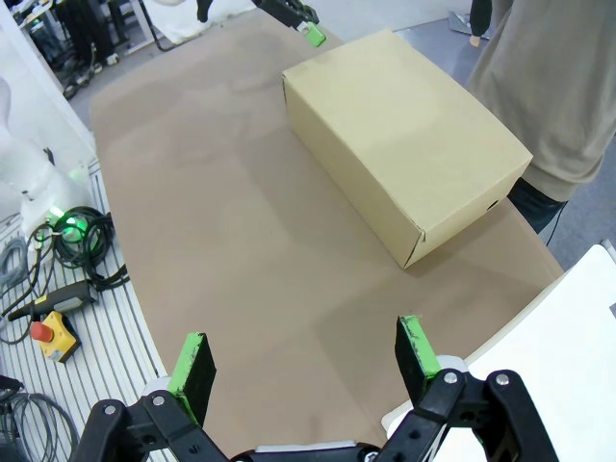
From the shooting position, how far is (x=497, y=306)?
444 mm

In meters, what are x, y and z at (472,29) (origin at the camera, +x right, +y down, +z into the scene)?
(1.222, -1.558, 2.065)

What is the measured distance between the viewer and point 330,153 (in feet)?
1.63

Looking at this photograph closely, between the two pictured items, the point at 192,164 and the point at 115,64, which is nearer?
the point at 192,164

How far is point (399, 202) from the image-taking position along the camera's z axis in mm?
390

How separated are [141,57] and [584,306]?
3.03 meters

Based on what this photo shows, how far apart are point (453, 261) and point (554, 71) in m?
0.38

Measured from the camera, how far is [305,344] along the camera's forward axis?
448 millimetres

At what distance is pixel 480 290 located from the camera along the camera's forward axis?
0.46m

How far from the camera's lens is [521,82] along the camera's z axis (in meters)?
0.52

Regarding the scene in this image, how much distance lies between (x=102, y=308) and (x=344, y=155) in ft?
1.88

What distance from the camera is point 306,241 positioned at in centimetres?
51.1

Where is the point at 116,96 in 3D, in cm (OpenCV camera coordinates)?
(-46.6, -34.4, 70.9)

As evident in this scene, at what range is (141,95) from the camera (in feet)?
2.29

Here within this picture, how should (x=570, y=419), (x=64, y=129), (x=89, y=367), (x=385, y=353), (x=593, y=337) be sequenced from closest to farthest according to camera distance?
(x=570, y=419) → (x=593, y=337) → (x=385, y=353) → (x=89, y=367) → (x=64, y=129)

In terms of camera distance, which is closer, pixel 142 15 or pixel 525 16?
pixel 525 16

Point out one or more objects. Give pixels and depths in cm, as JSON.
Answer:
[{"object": "red stop button", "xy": [43, 332], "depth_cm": 52.0}, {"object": "box", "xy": [404, 144], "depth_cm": 42.3}]

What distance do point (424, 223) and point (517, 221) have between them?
0.24 m
